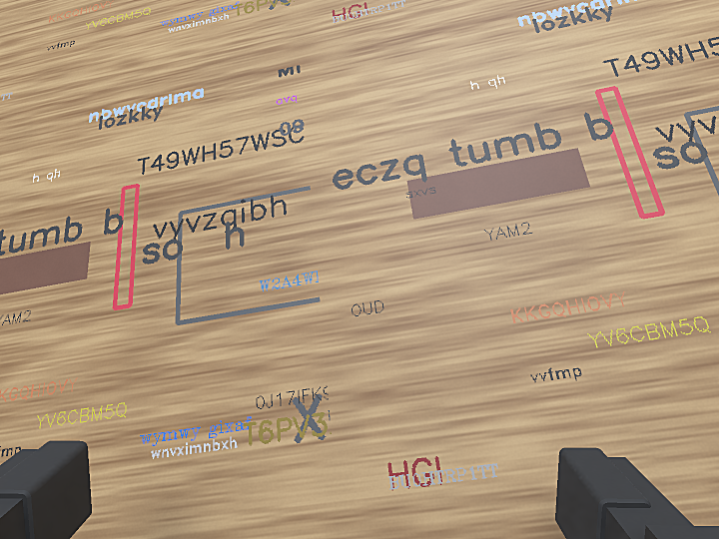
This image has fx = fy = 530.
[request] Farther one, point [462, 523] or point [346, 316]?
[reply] point [346, 316]
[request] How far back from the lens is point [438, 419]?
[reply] 163 millimetres
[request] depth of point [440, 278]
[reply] 180 millimetres
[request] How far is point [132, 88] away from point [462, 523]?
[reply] 223 millimetres
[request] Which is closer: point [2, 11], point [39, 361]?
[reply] point [39, 361]
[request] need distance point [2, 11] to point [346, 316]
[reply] 258 millimetres
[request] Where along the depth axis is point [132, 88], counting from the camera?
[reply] 240 millimetres
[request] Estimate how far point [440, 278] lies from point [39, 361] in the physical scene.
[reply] 152 millimetres
